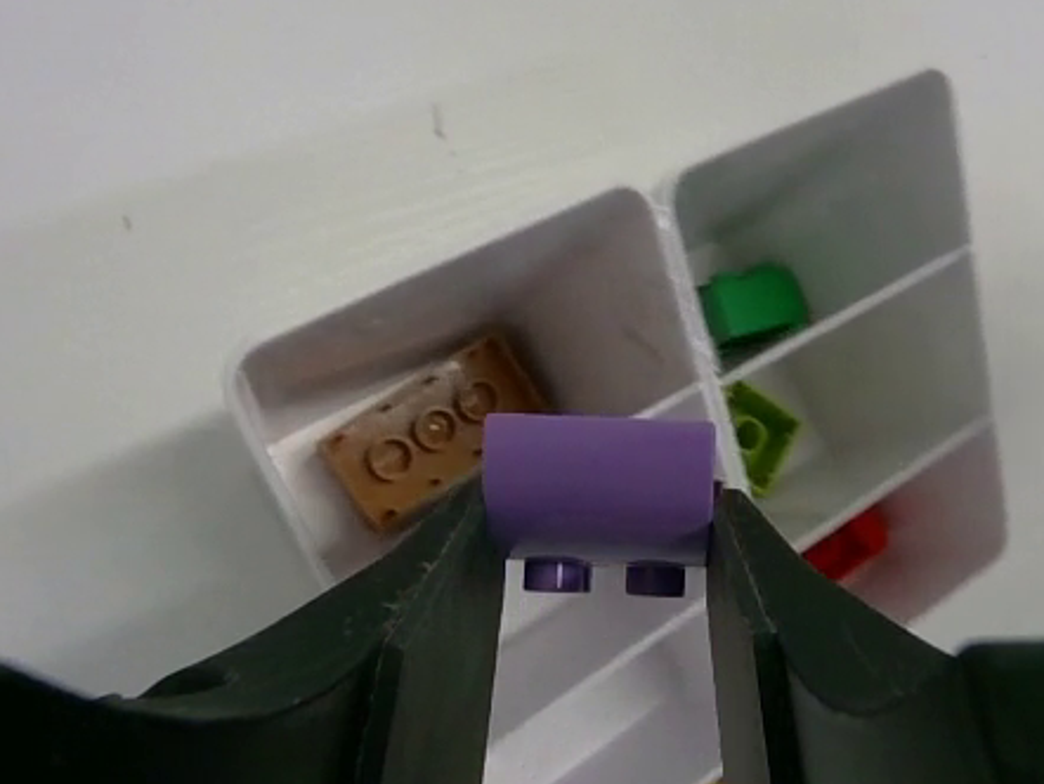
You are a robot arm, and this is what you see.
In this image, would the orange lego seen at (397, 454) be right or left of the red lego seen at (860, 537)?
1. left
2. right

1.

For the orange lego seen at (397, 454) to end up at the white tray seen at (851, 194), does it shift right or left?
1. right
2. left

1.

Compared to the purple lego seen at (582, 490), does the orange lego seen at (397, 454) lie to the left or the right in this wrist-camera image?
1. right
2. left

2.

can you tell me if the red lego seen at (860, 537) is down or up from the white tray seen at (851, 194) in the picture?
1. up
2. down

2.

The white tray seen at (851, 194) is the target. Does the purple lego seen at (582, 490) need to go farther from the camera or closer to it to reach it? Pick one.
1. farther
2. closer

1.

